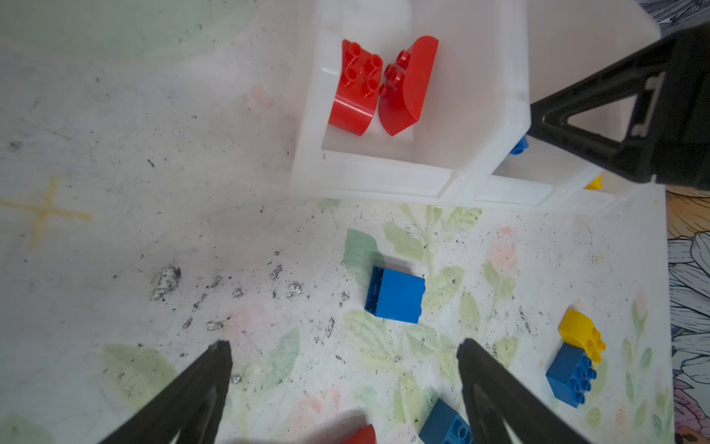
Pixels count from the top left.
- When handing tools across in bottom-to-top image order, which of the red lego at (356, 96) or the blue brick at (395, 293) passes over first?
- The blue brick.
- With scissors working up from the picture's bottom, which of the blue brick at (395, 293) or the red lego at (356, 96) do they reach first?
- The blue brick.
